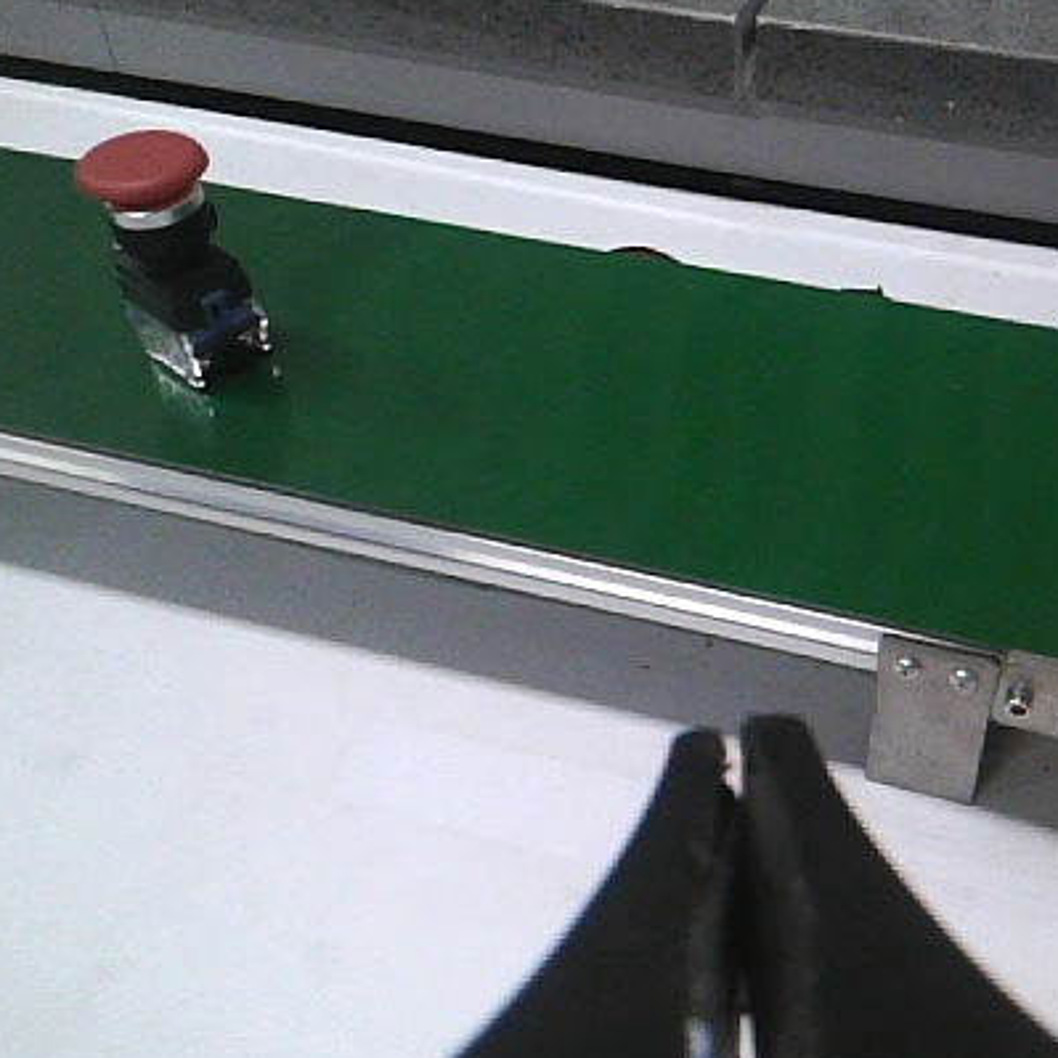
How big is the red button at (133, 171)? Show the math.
Actual span ≈ 3.7 cm
Opposite edges: (75, 171), (202, 171)
Span in the image = 202 − 75 = 127 px
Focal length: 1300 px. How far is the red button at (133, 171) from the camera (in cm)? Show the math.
Depth = focal length × actual span ÷ span in the image = 1300 × 3.7 ÷ 127 = 37.9 cm
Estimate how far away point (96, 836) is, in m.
0.393
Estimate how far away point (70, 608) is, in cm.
45.7
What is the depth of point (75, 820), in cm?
39.7
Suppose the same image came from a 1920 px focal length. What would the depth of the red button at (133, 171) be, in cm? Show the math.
Depth = focal length × actual span ÷ span in the image = 1920 × 3.7 ÷ 127 = 55.9 cm
